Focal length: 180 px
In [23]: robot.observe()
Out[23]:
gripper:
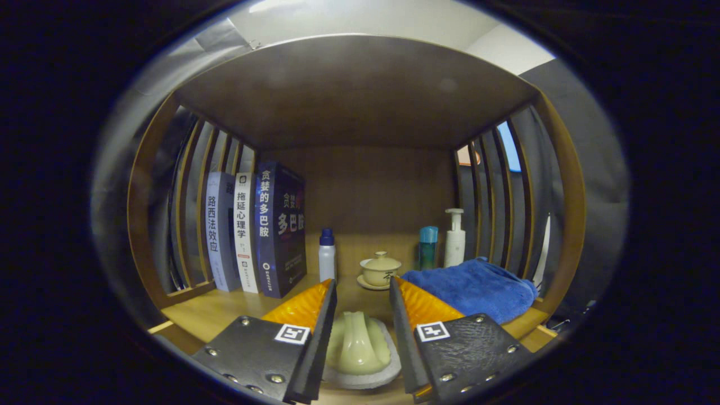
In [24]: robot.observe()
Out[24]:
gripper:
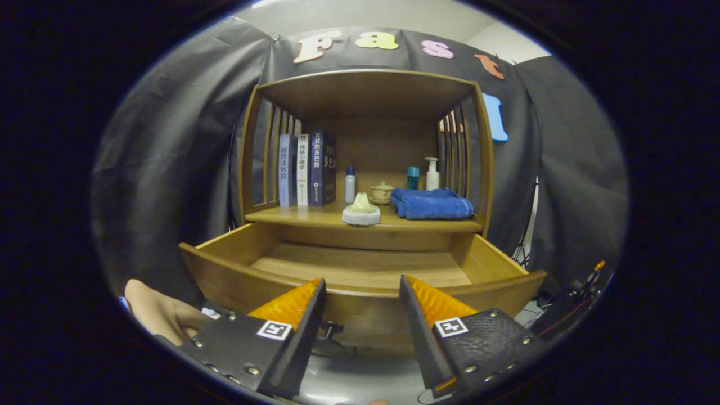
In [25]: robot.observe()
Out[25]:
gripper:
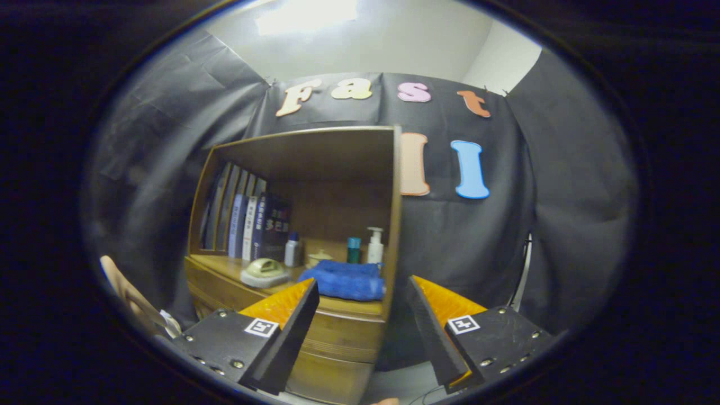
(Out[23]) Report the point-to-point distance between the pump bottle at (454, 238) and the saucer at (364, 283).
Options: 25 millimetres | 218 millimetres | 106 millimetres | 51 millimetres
218 millimetres

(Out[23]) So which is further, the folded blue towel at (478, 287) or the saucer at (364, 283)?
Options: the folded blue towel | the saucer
the saucer

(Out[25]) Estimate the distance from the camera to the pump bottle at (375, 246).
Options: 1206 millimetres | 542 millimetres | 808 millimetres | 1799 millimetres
542 millimetres

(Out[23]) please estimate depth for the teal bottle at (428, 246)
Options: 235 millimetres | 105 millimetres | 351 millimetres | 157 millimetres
351 millimetres

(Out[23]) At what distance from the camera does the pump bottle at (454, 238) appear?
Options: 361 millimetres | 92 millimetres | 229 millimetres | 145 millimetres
361 millimetres

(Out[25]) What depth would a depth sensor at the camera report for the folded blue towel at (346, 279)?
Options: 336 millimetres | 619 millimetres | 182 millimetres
336 millimetres

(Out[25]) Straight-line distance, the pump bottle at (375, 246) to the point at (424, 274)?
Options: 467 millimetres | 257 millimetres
257 millimetres

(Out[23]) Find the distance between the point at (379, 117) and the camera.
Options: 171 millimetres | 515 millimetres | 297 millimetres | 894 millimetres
297 millimetres

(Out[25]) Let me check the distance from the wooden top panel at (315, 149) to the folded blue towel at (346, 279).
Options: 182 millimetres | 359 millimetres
359 millimetres

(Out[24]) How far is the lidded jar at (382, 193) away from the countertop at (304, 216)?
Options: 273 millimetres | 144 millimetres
273 millimetres

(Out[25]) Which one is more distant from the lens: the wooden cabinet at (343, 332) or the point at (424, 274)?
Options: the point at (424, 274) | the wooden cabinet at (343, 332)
the point at (424, 274)

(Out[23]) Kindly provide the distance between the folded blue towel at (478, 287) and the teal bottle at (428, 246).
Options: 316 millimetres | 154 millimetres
154 millimetres

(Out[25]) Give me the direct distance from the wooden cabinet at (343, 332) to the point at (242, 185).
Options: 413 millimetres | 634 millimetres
634 millimetres

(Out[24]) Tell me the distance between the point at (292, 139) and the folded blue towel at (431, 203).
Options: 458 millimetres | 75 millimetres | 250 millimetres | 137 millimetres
458 millimetres

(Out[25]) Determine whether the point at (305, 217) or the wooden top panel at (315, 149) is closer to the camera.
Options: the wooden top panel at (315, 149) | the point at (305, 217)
the wooden top panel at (315, 149)

